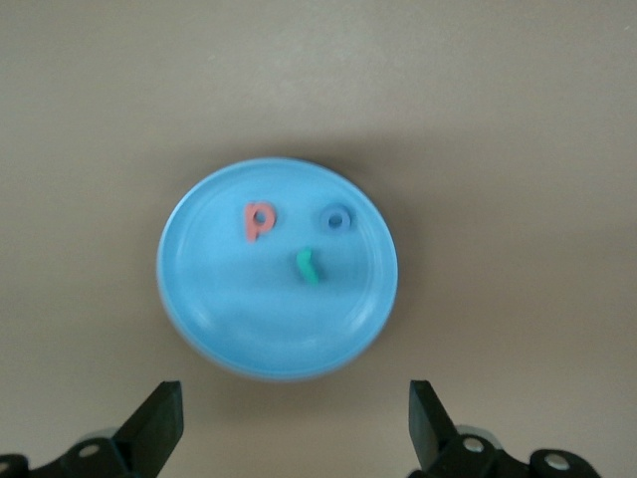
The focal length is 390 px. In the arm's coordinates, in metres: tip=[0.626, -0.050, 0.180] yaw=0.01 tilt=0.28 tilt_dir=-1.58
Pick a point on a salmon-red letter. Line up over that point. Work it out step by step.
Salmon-red letter: at (258, 222)
Going straight down, the gripper lands at: (309, 241)
Error right in the picture ≈ -0.043 m
Error up in the picture ≈ 0.018 m
Picture right, in the arm's axes = (cos(yaw), sin(yaw)) = (cos(0.01), sin(0.01)) = (1.000, 0.010)
Picture up, in the arm's axes = (-sin(yaw), cos(yaw)) = (-0.010, 1.000)
Move = error right · picture right + error up · picture up = -0.043 · (1.000, 0.010) + 0.018 · (-0.010, 1.000) = (-0.043, 0.018) m
Target = tip + move = (0.626, -0.050) + (-0.043, 0.018) = (0.583, -0.032) m
Length of the move = √((-0.043)² + 0.018²) = 0.047 m
Already lined up (within 0.02 m)? 0.047 ≥ 0.02, so no
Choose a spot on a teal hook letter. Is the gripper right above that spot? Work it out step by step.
Teal hook letter: at (309, 267)
Going straight down, the gripper lands at: (309, 241)
Error right in the picture ≈ -0.001 m
Error up in the picture ≈ -0.021 m
Picture right, in the arm's axes = (cos(yaw), sin(yaw)) = (cos(0.01), sin(0.01)) = (1.000, 0.010)
Picture up, in the arm's axes = (-sin(yaw), cos(yaw)) = (-0.010, 1.000)
Move = error right · picture right + error up · picture up = -0.001 · (1.000, 0.010) + (-0.021) · (-0.010, 1.000) = (-0.001, -0.021) m
Target = tip + move = (0.626, -0.050) + (-0.001, -0.021) = (0.625, -0.071) m
Length of the move = √((-0.001)² + (-0.021)²) = 0.021 m
Lined up (within 0.02 m)? 0.021 ≥ 0.02, so no
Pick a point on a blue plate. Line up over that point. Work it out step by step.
Blue plate: at (239, 309)
Going straight down, the gripper lands at: (309, 241)
Error right in the picture ≈ -0.066 m
Error up in the picture ≈ -0.062 m
Picture right, in the arm's axes = (cos(yaw), sin(yaw)) = (cos(0.01), sin(0.01)) = (1.000, 0.010)
Picture up, in the arm's axes = (-sin(yaw), cos(yaw)) = (-0.010, 1.000)
Move = error right · picture right + error up · picture up = -0.066 · (1.000, 0.010) + (-0.062) · (-0.010, 1.000) = (-0.065, -0.063) m
Target = tip + move = (0.626, -0.050) + (-0.065, -0.063) = (0.561, -0.113) m
Length of the move = √((-0.065)² + (-0.063)²) = 0.091 m
Already lined up (within 0.02 m)? 0.091 ≥ 0.02, so no
